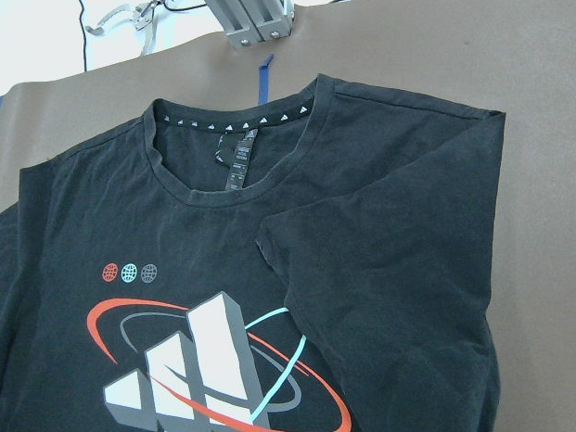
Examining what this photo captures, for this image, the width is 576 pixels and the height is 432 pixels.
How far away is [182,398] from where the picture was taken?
344mm

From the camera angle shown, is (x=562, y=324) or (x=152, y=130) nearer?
(x=562, y=324)

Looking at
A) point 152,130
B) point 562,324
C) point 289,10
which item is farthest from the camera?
point 152,130

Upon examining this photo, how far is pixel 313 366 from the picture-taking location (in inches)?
12.44

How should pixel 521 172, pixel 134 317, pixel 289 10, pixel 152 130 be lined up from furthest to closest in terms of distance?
pixel 152 130 → pixel 289 10 → pixel 134 317 → pixel 521 172

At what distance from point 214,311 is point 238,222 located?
7.9 centimetres

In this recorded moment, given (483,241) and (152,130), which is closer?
(483,241)

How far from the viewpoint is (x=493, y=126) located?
0.319 meters

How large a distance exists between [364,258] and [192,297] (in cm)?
15.4

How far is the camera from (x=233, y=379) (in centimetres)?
33.3

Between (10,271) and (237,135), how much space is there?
0.958ft

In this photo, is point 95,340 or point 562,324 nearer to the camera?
point 562,324

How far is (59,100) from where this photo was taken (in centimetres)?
53.3

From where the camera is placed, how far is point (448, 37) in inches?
14.46

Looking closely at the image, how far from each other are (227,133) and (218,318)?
0.578 feet

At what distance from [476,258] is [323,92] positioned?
0.191 meters

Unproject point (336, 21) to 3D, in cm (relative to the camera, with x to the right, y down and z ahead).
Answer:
(4.7, -18.8, 41.4)

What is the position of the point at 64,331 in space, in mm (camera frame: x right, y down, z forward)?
(-213, 110, 408)

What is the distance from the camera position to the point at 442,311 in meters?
0.288

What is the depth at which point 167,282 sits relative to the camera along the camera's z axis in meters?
0.386

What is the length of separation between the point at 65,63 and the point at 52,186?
36.5cm

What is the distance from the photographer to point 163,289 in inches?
15.14

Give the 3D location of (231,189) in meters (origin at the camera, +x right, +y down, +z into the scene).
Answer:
(-0.052, -0.024, 0.395)
